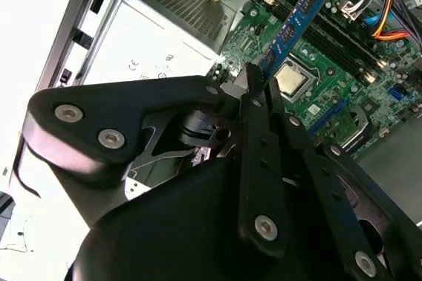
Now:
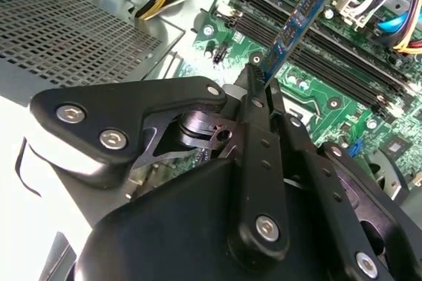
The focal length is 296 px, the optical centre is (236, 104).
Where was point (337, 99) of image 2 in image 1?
[333, 69]
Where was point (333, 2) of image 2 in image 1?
[337, 3]
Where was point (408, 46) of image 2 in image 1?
[380, 34]
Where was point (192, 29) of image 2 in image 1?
[240, 11]
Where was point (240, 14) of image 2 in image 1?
[277, 4]
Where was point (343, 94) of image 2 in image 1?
[337, 66]
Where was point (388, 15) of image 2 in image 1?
[371, 15]
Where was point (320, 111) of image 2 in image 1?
[321, 76]
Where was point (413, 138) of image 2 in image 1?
[381, 101]
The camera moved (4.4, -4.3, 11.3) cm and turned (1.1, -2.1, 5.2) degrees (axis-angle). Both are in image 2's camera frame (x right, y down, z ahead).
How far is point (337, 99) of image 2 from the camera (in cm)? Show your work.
In image 1: (333, 69)
Lens distortion: small
Corrected for the turn = (333, 69) rotated by (-1.1, 2.1, -5.2) degrees = (342, 65)
Disparity in y = 65 - 99 = -34 px
Pixels from centre = 65 - 104 = -39 px
Depth = (focal length * move down - pixels from centre * move ahead) / disparity = (296 * (-4.3) - (-39) * 11.3) / (-34) = (-1272.8 - (-440.7)) / (-34) = -832.1 / (-34) = 24.5 cm
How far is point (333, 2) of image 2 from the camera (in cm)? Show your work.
In image 1: (337, 3)
Lens distortion: small
Corrected for the turn = (337, 3) rotated by (-1.1, 2.1, -5.2) degrees = (339, -1)
Disparity in x = 339 - 333 = 6 px, too small to triangulate
Depth by eye ~ 20.4 cm
